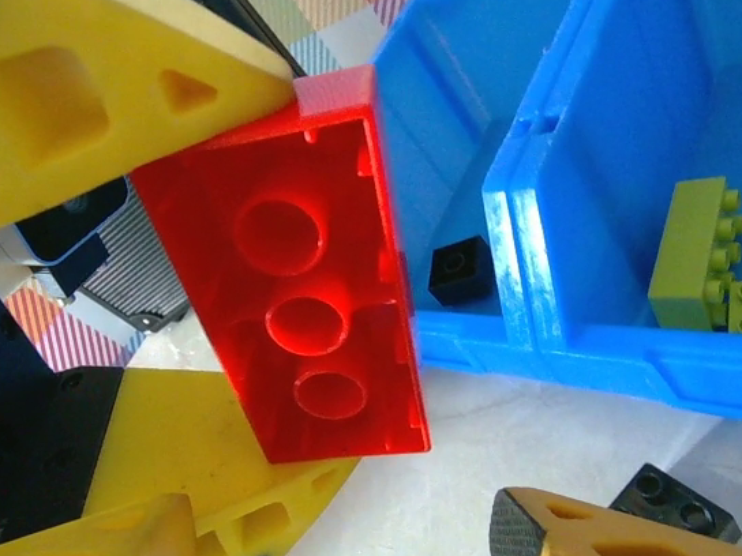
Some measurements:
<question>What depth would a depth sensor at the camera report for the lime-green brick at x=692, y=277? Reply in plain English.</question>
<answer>Its depth is about 21.3 centimetres.</answer>
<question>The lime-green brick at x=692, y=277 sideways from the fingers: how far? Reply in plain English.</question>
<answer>Maybe 14.0 centimetres right.</answer>
